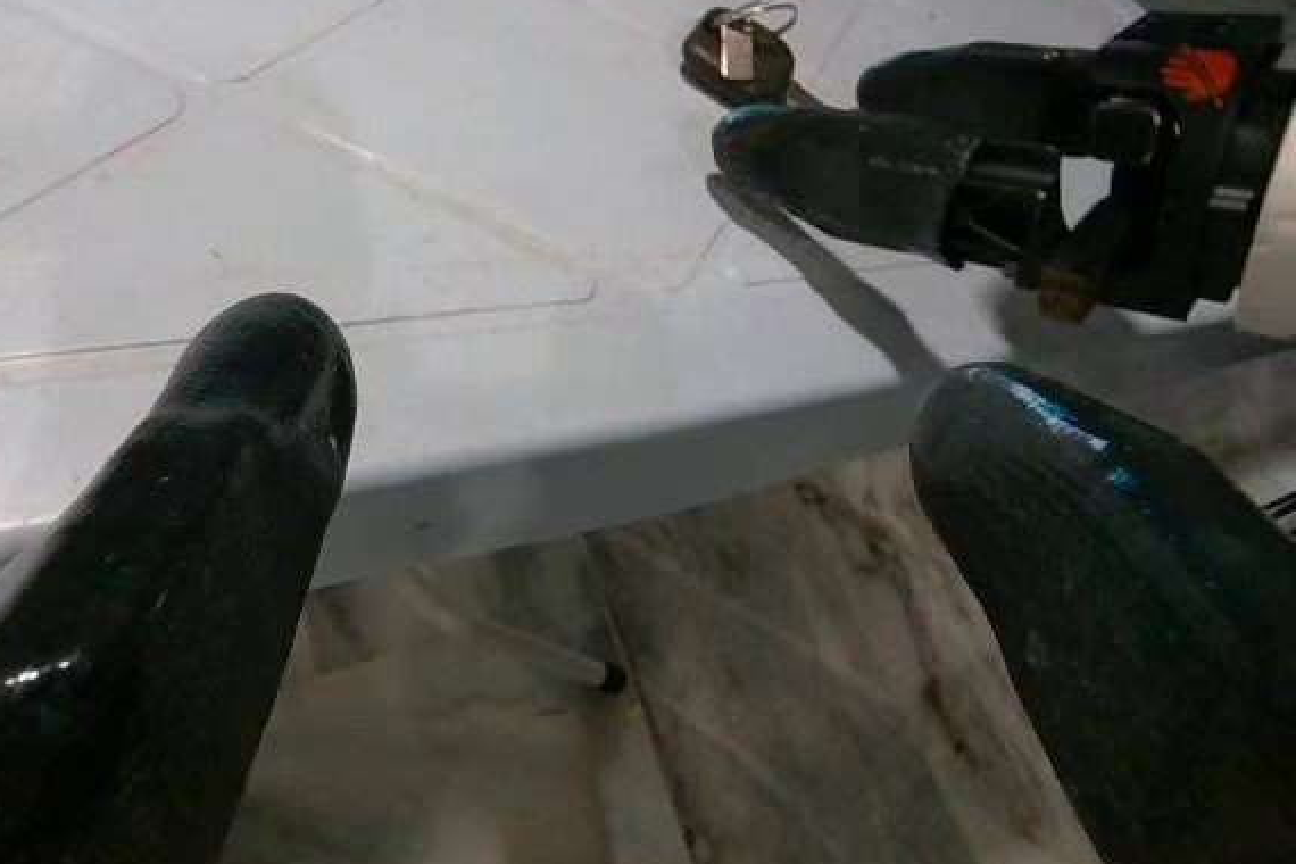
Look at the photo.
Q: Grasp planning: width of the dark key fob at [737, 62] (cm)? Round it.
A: 3
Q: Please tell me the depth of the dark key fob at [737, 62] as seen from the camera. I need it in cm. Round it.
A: 26
